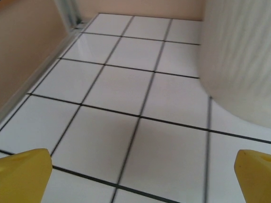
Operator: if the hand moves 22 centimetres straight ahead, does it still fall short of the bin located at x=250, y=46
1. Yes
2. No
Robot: 2
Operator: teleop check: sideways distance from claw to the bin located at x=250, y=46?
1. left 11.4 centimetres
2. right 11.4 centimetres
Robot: 2
